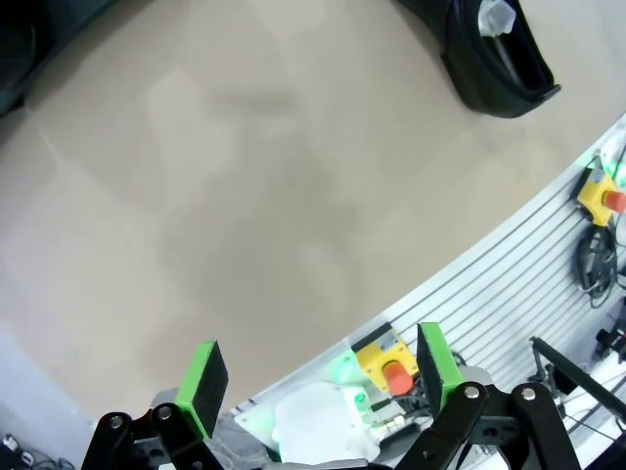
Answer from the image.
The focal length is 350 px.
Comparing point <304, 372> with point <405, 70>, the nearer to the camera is point <405, 70>.
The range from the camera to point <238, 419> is 551 mm.
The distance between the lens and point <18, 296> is 300 mm.
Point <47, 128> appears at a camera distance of 258 mm.
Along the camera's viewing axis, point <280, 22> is 267 mm out.
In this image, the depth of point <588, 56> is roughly 314 mm.
